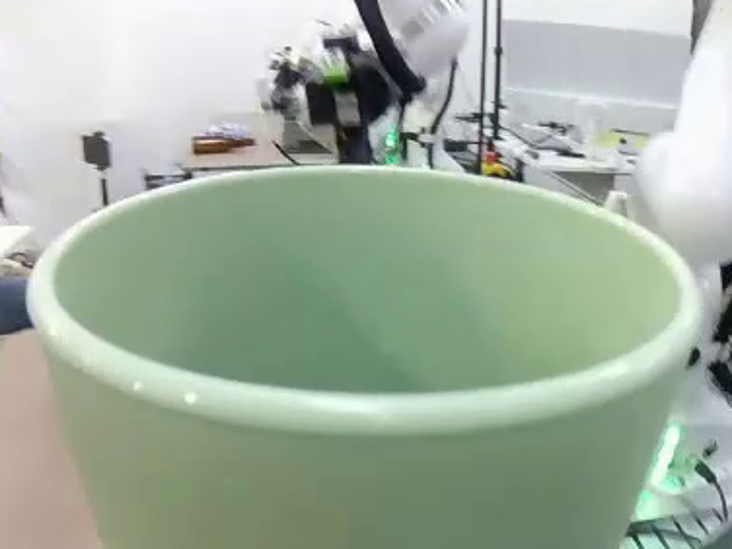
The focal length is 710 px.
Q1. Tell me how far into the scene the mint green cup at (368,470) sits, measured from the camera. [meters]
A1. 0.05 meters.

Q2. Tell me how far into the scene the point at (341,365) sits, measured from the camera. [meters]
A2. 0.12 meters.

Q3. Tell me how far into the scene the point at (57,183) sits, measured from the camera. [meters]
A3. 3.00 meters.

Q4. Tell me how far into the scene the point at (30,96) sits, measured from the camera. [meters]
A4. 2.89 meters.

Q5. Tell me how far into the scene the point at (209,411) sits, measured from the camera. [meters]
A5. 0.05 meters.

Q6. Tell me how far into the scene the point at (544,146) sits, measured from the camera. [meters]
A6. 2.30 meters.

